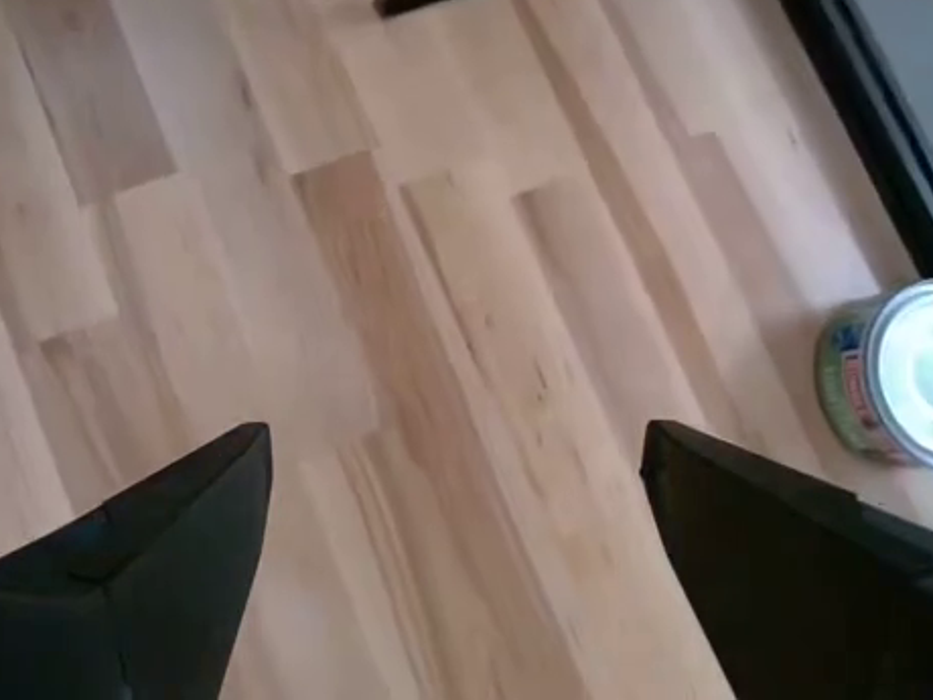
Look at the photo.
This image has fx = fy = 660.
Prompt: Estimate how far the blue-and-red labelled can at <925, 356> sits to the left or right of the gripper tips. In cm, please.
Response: Right 21.8 centimetres.

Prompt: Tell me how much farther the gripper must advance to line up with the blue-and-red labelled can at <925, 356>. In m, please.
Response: 0.169 metres.

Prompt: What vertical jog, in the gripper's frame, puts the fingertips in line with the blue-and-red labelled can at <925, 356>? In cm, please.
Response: Down 5.3 centimetres.

